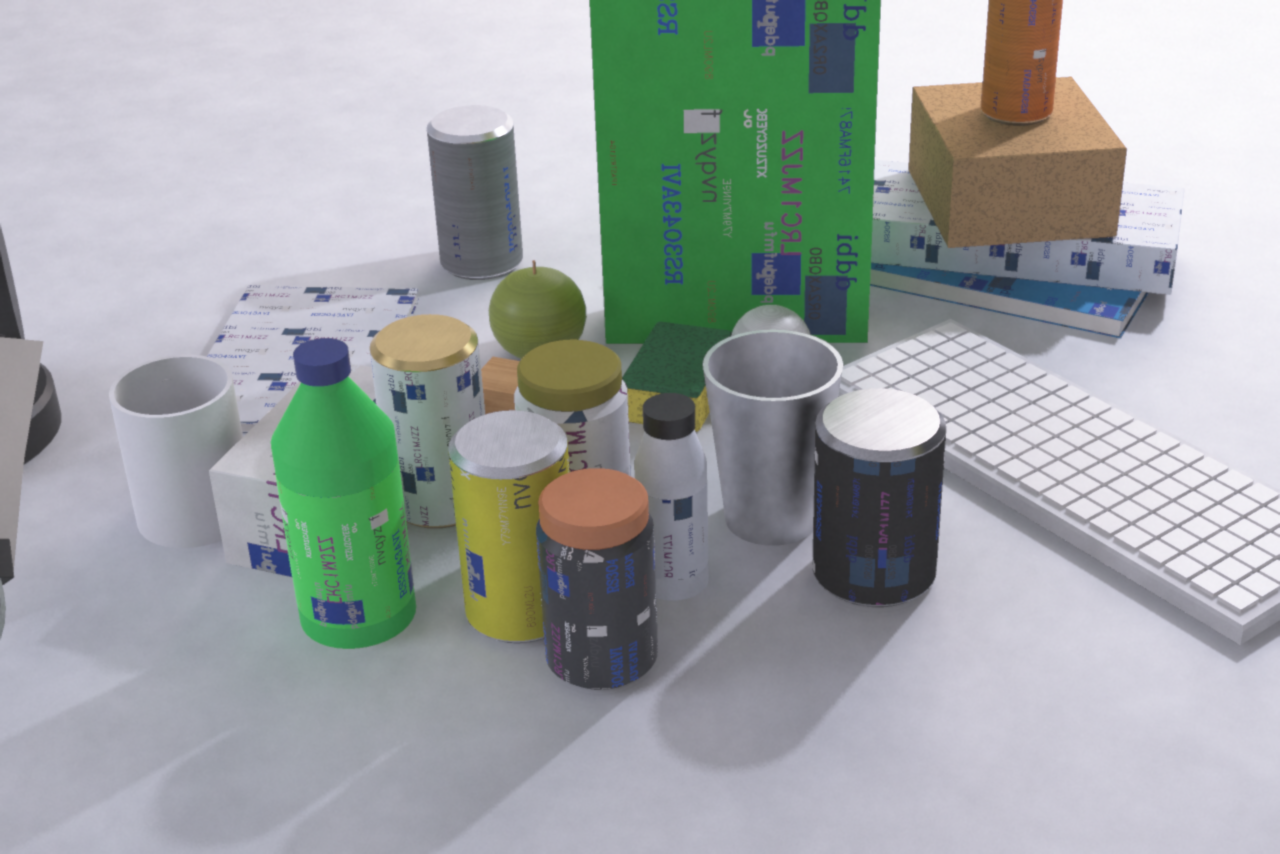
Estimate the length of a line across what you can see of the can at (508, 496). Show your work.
Physical size ≈ 13.3 cm
Opposite edges: (508, 411), (508, 642)
Apparent size = 642 - 411 = 231 px
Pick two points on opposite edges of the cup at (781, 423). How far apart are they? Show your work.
Physical size ≈ 13.1 cm
Opposite edges: (768, 330), (798, 540)
Apparent size = sqrt((798 - 768)^2 + (540 - 330)^2) = 212 px
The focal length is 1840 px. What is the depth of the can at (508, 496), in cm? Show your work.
Depth = focal length * physical size / apparent size = 1840 * 13.3 / 231 = 105.9 cm
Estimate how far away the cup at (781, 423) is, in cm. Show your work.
Depth = focal length * physical size / apparent size = 1840 * 13.1 / 212 = 113.7 cm
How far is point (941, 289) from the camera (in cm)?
138.4
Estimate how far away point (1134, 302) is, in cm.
134.5
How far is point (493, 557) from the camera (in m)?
1.024
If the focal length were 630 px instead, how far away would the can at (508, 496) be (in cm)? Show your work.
Depth = focal length * physical size / apparent size = 630 * 13.3 / 231 = 36.3 cm
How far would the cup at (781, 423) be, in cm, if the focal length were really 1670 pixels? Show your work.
Depth = focal length * physical size / apparent size = 1670 * 13.1 / 212 = 103.2 cm
